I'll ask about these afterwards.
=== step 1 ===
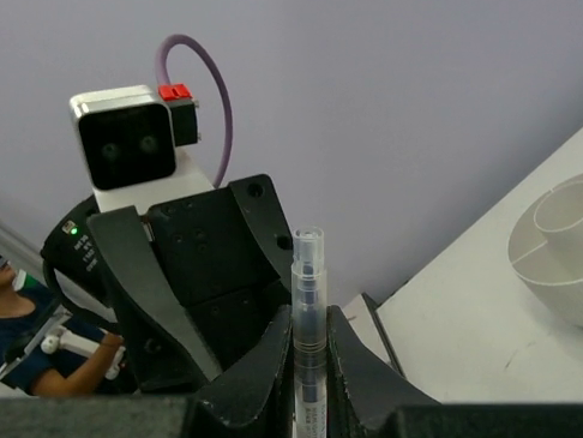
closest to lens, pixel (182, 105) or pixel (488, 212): pixel (182, 105)
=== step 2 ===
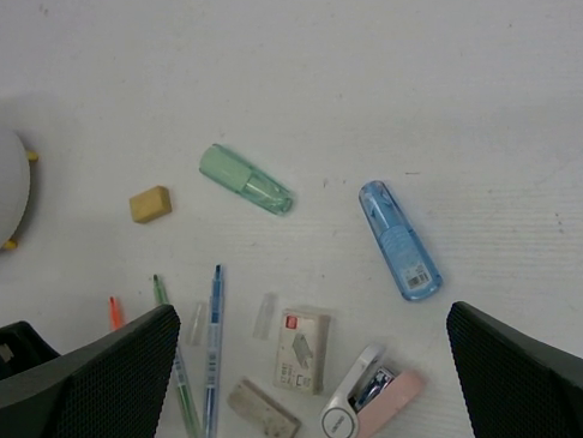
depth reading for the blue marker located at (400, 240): 30.0 centimeters
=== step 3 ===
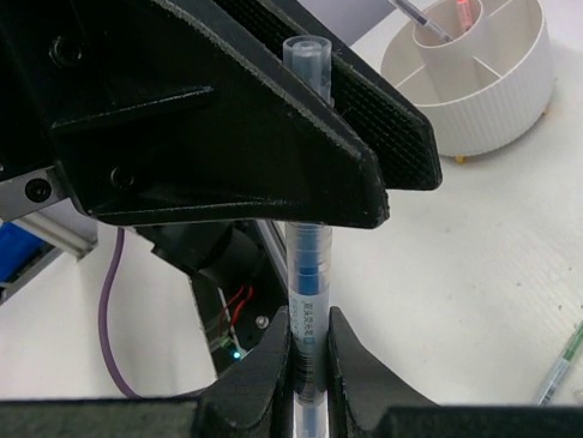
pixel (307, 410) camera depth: 12.3 centimeters
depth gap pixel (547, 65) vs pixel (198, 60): 31.7 centimeters
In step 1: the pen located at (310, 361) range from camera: 12.8 centimeters
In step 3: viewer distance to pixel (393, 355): 40.1 centimeters
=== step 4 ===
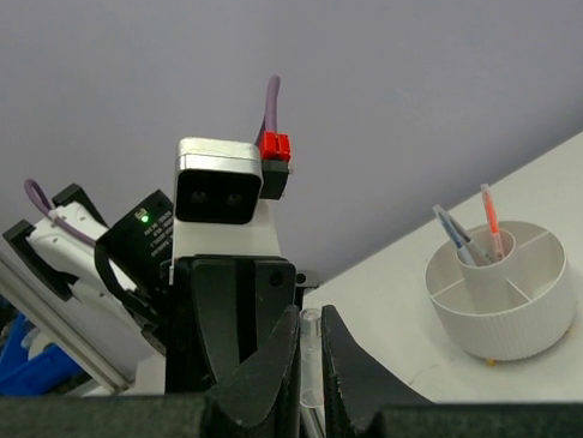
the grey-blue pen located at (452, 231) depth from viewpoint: 50.0 centimeters
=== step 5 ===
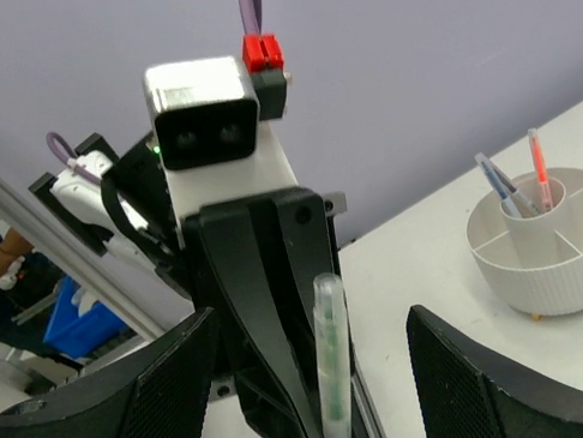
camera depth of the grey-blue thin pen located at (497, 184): 46.8 centimeters
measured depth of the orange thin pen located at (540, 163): 45.6 centimeters
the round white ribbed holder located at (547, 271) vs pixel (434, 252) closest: the round white ribbed holder located at (547, 271)
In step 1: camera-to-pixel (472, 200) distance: 76.8 centimeters
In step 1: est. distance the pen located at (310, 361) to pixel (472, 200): 70.7 centimeters
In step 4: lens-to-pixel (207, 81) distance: 66.8 centimeters
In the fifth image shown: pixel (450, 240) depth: 64.4 centimeters
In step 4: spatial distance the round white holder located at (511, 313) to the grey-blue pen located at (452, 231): 10.7 centimeters
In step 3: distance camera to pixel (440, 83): 43.2 centimeters
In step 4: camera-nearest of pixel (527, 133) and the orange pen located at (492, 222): the orange pen located at (492, 222)
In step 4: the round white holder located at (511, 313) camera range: 43.6 centimeters
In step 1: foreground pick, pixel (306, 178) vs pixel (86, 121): pixel (86, 121)
